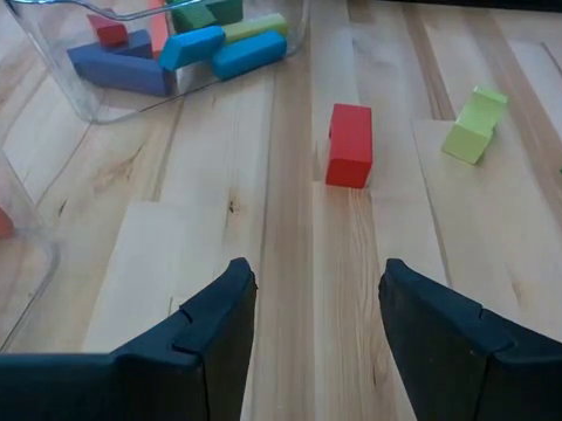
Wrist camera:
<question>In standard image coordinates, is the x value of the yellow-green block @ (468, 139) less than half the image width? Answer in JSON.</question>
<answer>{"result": "no"}</answer>
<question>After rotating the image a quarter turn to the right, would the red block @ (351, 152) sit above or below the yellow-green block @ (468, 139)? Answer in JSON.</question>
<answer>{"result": "above"}</answer>
